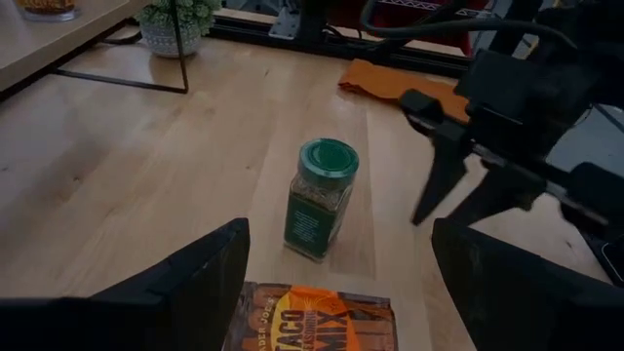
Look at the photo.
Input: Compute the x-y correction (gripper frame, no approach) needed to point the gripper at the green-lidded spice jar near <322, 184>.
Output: left: 0.5 centimetres, down: 2.6 centimetres
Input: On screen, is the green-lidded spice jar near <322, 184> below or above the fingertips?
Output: above
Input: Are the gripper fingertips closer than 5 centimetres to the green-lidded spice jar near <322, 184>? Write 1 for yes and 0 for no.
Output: 0
